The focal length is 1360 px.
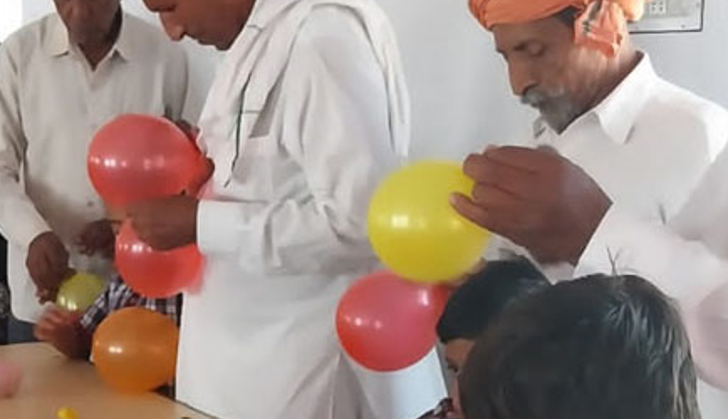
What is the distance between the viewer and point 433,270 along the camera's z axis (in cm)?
172

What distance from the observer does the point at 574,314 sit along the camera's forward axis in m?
1.08

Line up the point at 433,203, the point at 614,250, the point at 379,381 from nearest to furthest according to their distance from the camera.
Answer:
1. the point at 614,250
2. the point at 433,203
3. the point at 379,381

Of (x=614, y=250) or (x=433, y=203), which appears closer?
(x=614, y=250)

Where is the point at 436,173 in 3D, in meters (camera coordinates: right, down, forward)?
(0.09, -0.04, 1.67)

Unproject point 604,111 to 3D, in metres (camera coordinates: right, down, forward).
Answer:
(0.30, -0.12, 1.71)

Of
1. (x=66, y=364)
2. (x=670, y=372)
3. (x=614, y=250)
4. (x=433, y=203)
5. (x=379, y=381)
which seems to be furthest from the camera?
(x=66, y=364)

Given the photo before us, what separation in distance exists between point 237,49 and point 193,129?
0.41 meters

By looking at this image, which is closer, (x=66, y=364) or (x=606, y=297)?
(x=606, y=297)

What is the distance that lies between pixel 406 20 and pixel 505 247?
33.8 inches

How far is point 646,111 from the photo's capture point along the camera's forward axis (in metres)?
1.71

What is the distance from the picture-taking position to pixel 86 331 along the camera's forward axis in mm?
2681

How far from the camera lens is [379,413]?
2.21 m

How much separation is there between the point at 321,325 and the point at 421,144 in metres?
0.54

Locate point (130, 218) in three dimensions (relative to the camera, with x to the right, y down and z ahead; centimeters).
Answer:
(-38, 1, 220)

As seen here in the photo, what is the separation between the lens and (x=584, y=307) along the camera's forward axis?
1.08 metres

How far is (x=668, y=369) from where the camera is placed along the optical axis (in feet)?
3.54

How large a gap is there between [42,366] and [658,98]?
1.43 m

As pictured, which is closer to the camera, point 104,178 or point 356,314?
point 356,314

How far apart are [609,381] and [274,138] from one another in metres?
1.15

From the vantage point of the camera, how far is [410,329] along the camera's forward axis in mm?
1805

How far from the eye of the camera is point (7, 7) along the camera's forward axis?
4.89 meters

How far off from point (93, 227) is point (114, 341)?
46cm
